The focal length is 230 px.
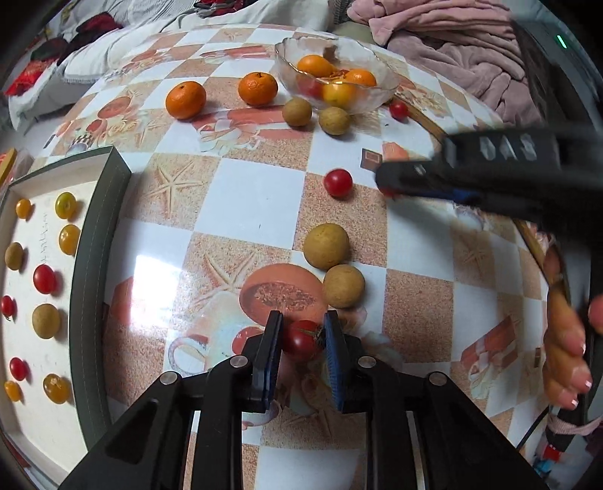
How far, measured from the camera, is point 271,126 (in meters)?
0.176

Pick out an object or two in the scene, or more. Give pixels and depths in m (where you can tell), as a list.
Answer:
- loose red tomato (338, 183): 0.149 m
- white tray (26, 181)
- glass bowl (381, 92)
- checkered cloth (260, 200): 0.153 m
- red cherry tomato (300, 340): 0.107 m

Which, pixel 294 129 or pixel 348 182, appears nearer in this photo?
pixel 348 182

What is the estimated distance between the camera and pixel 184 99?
0.474ft

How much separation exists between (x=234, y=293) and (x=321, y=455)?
0.120m

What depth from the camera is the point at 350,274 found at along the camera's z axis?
0.125m

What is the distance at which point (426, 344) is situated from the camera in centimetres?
14.0

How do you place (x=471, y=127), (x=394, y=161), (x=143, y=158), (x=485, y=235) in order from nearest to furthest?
(x=394, y=161), (x=143, y=158), (x=485, y=235), (x=471, y=127)

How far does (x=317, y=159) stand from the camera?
17.2cm

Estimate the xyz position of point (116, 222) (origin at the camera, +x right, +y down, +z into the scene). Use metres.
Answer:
(-0.139, -0.026, 0.130)

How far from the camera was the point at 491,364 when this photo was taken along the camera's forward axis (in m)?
0.143

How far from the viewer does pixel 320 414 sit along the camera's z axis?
11.7 cm

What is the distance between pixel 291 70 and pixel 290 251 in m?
0.152

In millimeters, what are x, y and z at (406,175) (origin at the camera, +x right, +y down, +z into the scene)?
(56, -45, 113)

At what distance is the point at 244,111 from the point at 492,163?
20.0 cm

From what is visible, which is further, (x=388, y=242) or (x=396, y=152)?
(x=396, y=152)

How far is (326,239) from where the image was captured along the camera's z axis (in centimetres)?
12.7

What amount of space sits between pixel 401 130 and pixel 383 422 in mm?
251
